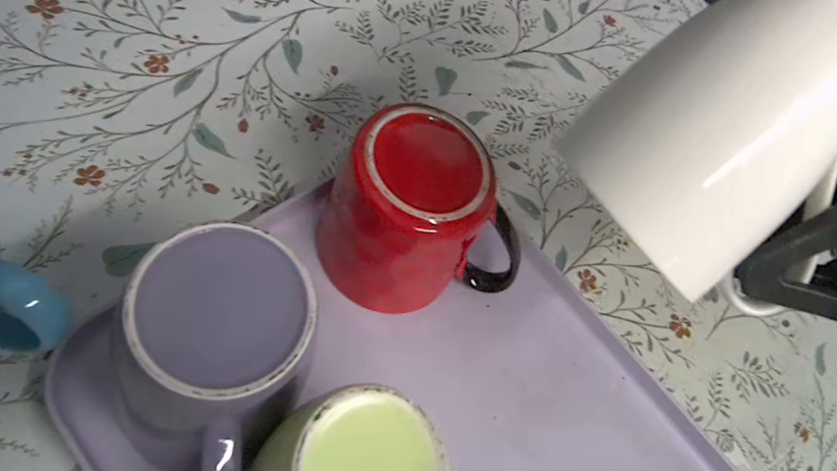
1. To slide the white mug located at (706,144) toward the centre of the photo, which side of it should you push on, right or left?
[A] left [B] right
[B] right
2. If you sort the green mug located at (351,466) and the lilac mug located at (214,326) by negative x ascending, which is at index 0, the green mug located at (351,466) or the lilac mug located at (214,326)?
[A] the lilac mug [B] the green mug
[B] the green mug
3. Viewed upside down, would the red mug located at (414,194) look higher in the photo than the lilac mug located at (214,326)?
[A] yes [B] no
[B] no
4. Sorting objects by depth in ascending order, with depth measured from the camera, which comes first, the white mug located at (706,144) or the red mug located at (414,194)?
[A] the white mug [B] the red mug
[A] the white mug
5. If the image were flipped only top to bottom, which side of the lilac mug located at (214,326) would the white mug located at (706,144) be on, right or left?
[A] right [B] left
[A] right
